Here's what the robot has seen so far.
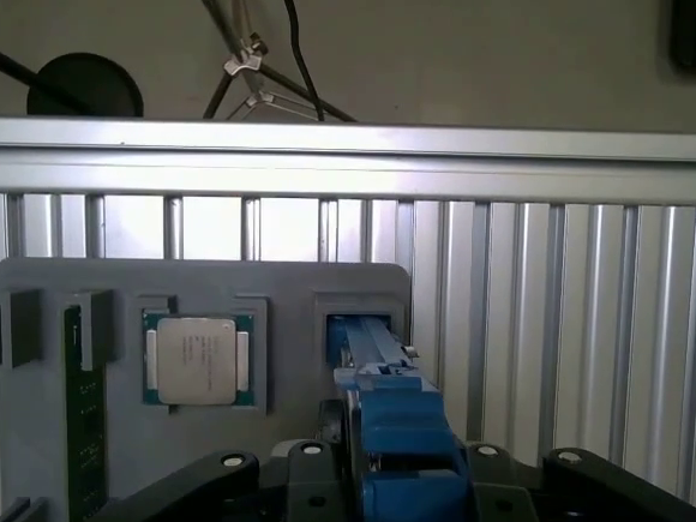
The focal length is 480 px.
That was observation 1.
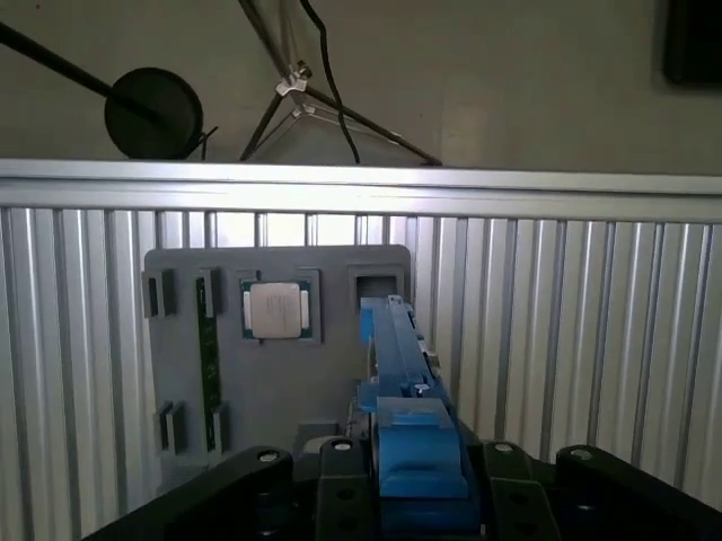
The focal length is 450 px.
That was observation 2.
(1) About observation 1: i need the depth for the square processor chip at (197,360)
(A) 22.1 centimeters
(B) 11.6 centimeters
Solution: A
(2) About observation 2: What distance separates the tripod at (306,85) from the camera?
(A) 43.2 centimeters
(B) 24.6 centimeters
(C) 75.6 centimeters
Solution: C
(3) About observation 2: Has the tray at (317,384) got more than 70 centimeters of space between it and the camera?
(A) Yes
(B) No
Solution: B
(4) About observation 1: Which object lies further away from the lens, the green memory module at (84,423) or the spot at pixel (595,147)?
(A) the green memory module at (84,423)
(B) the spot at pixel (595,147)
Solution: B
